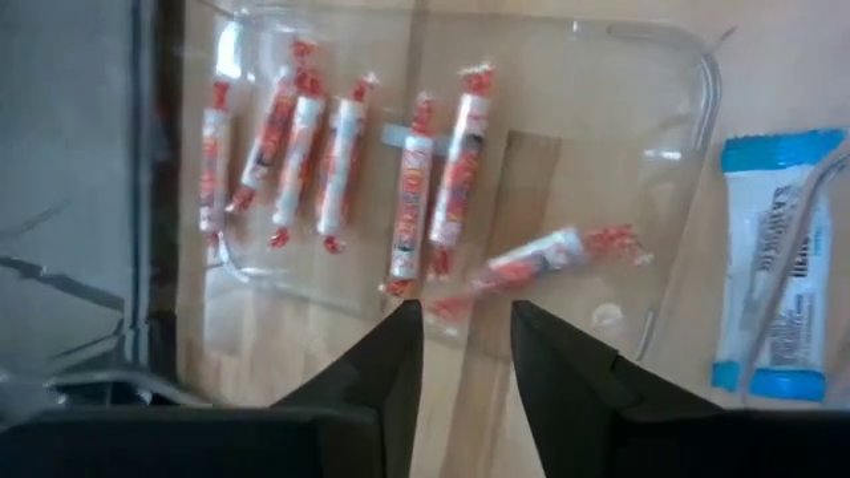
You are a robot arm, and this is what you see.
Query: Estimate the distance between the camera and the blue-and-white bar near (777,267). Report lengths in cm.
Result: 14.7 cm
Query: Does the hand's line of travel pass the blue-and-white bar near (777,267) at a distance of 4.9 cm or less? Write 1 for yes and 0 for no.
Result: 0
